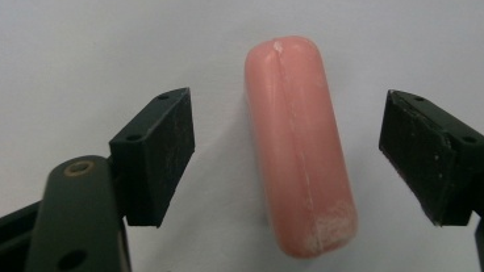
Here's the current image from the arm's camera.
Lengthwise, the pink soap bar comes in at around 7.5 cm.
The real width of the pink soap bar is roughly 2.9 cm.
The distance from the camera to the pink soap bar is 9.3 cm.
